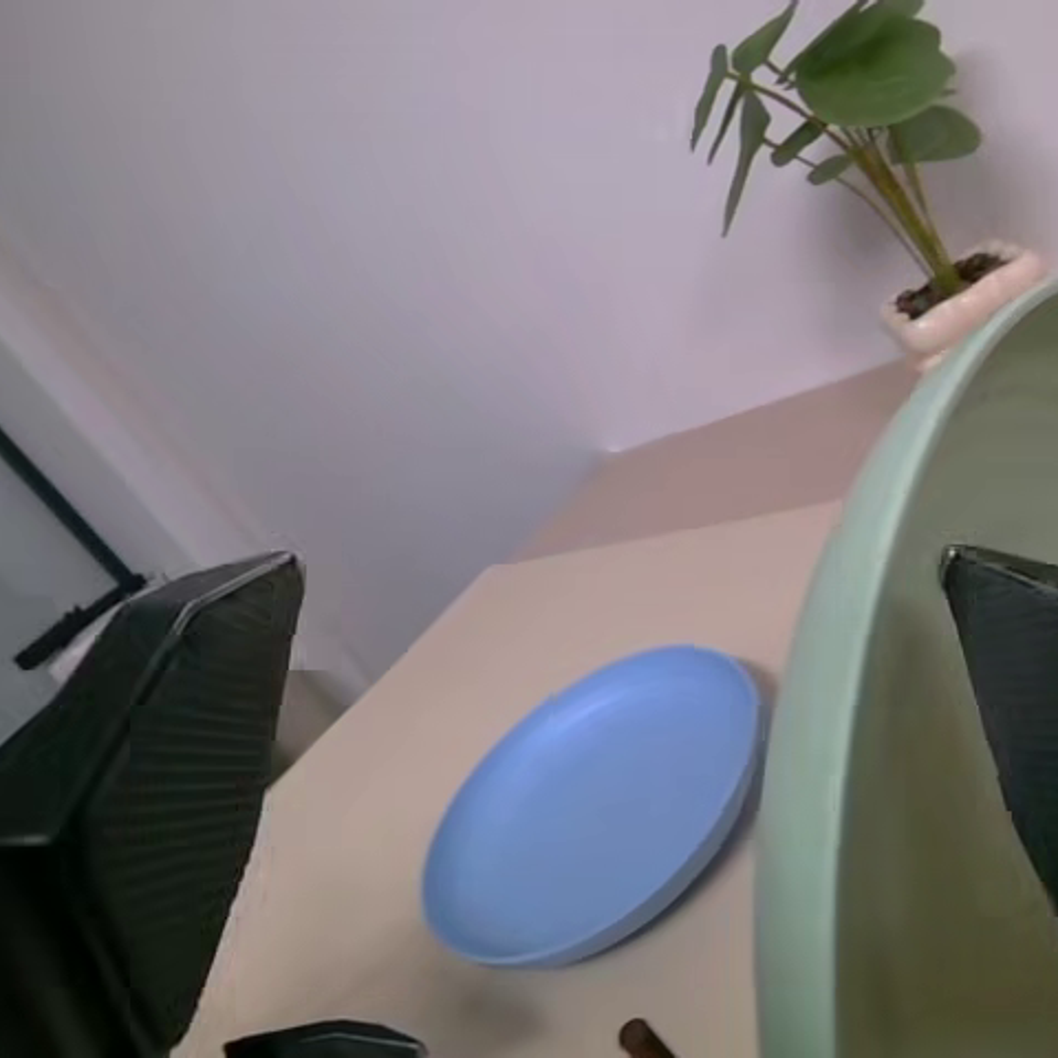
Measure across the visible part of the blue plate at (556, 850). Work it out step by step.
Actual size ≈ 18.8 cm
Opposite edges: (456, 951), (741, 666)
Size in the image = sqrt((741 - 456)^2 + (951 - 666)^2) = 403 px
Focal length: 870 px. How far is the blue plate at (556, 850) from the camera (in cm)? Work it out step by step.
Distance from the camera = focal length * actual size / size in the image = 870 * 18.8 / 403 = 40.6 cm
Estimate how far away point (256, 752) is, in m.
0.085
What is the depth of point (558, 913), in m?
0.381
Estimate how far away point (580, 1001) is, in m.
0.340
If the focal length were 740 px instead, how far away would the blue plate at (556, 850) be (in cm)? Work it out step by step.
Distance from the camera = focal length * actual size / size in the image = 740 * 18.8 / 403 = 34.5 cm
